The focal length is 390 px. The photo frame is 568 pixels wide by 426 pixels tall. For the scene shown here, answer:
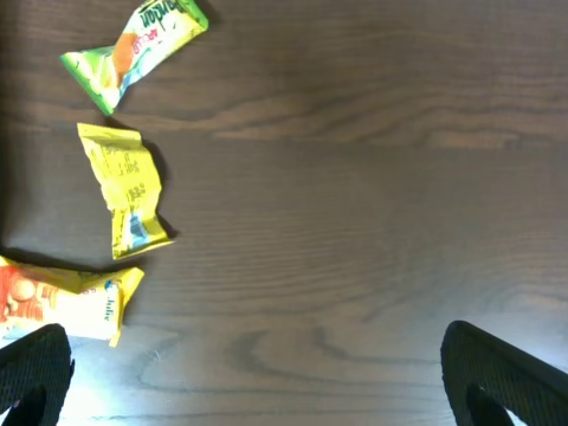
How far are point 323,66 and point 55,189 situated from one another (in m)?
0.275

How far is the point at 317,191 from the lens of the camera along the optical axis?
1.244 ft

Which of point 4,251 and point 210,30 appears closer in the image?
point 4,251

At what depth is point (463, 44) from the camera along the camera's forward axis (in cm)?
43.5

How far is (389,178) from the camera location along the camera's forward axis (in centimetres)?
40.3

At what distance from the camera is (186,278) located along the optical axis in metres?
0.339

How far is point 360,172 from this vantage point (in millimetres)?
393

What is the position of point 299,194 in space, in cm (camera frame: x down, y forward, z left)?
(-1.8, 37.3, -1.4)

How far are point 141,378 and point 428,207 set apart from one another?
326mm

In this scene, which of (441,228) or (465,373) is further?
(441,228)

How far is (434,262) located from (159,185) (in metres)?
0.290

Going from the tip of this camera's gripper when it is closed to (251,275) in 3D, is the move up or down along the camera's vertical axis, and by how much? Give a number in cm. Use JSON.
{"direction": "down", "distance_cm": 2.3}

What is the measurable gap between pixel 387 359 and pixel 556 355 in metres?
0.214

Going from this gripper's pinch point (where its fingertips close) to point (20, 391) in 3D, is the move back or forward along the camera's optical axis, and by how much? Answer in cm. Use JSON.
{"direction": "back", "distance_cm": 2.1}

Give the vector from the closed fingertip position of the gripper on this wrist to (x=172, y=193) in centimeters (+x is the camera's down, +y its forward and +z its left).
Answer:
(-5.2, 24.2, 9.2)

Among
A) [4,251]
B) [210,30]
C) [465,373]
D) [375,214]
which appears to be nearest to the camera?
[465,373]

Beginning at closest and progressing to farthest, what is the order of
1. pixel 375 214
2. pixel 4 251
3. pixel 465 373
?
pixel 465 373
pixel 4 251
pixel 375 214

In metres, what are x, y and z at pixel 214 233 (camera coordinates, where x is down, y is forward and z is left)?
(0.019, 0.348, 0.064)

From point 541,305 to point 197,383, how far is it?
388 millimetres

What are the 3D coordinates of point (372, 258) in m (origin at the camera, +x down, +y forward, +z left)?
(0.046, 0.395, -0.087)

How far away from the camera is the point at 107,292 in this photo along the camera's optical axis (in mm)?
290

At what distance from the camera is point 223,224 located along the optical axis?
13.79 inches

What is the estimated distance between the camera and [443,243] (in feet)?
1.378

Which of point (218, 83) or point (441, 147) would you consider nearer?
point (218, 83)

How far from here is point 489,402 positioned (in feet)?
0.259

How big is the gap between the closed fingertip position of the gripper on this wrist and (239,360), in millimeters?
278

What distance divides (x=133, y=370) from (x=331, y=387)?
0.188m
